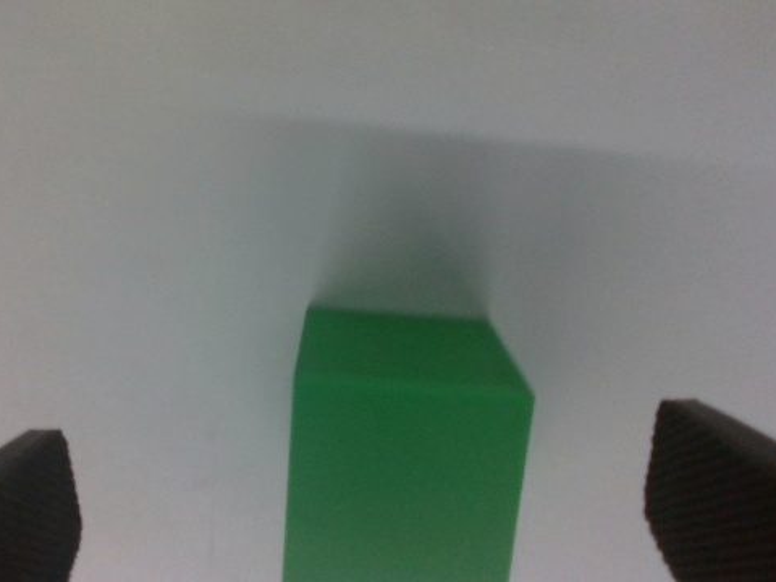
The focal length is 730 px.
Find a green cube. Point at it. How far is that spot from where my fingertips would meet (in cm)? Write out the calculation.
Where the fingertips would meet: pixel (359, 470), depth ~ 11.9 cm
Green cube: pixel (413, 396), depth ~ 14.8 cm
Forward = object depth - fingertip depth = 14.8 - 11.9 = 2.9 cm
Right of the fingertips ~ 1.2 cm
Down from the fingertips ~ -0.8 cm
Distance = sqrt(forward**2 + right**2 + down**2) = sqrt(2.9**2 + 1.2**2 + (-0.8)**2) = 3.2 cm
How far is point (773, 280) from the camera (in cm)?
19.1
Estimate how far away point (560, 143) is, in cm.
18.3
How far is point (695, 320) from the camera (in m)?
0.193
